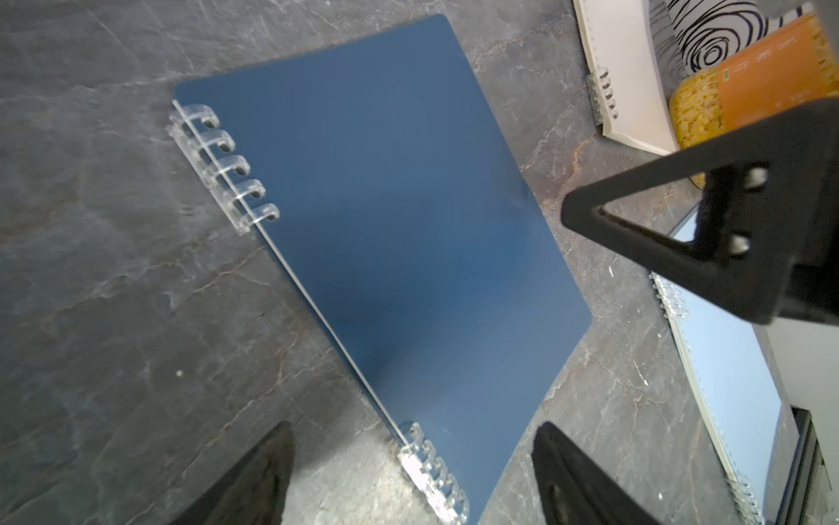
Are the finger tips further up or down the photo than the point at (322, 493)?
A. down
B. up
B
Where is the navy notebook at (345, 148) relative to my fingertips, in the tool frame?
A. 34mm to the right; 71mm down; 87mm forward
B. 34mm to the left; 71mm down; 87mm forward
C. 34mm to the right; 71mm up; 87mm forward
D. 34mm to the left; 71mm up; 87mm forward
D
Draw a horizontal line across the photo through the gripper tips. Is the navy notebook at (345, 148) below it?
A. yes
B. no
B
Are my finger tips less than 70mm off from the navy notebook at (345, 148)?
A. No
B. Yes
A
